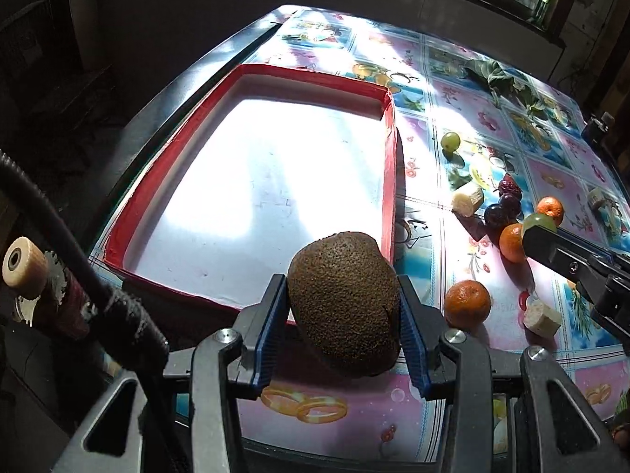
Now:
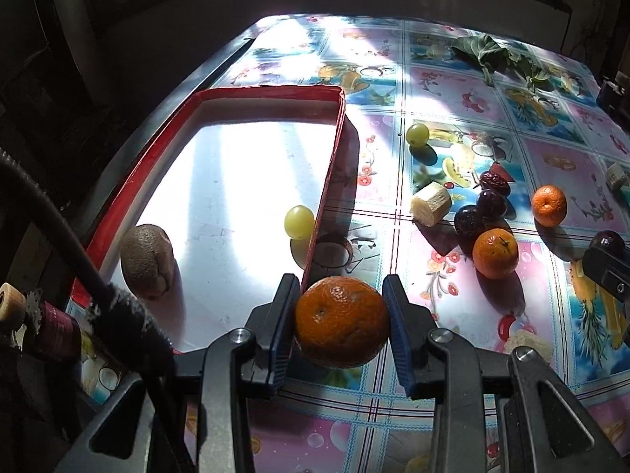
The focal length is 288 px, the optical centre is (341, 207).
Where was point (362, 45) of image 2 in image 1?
[388, 51]
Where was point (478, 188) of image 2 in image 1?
[496, 192]
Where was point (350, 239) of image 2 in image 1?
[407, 220]
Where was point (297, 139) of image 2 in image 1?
[347, 127]
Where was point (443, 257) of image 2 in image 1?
[477, 242]
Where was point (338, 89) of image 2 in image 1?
[384, 89]
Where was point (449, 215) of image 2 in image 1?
[480, 210]
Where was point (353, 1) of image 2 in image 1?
[359, 4]
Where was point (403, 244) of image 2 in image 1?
[448, 229]
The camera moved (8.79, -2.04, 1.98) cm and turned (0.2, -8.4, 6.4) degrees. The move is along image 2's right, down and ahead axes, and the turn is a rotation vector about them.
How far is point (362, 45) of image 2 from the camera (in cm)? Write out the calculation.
Same point in image 1: (388, 51)
Lens distortion: too large to triangulate
Depth by eye ≈ 45.4 cm
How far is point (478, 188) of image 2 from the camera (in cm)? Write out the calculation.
Same point in image 1: (496, 192)
Lens distortion: too large to triangulate
Depth by eye ≈ 24.7 cm
